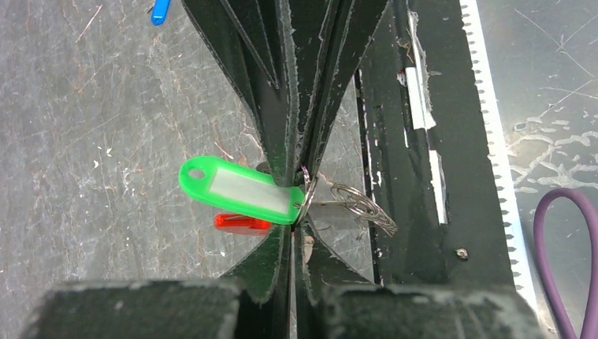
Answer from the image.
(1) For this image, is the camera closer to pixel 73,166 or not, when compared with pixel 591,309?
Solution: Nope.
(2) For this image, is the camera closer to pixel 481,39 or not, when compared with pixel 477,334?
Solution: Nope.
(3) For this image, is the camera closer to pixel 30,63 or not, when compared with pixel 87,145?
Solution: Nope.
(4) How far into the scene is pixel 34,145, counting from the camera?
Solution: Approx. 491 mm.
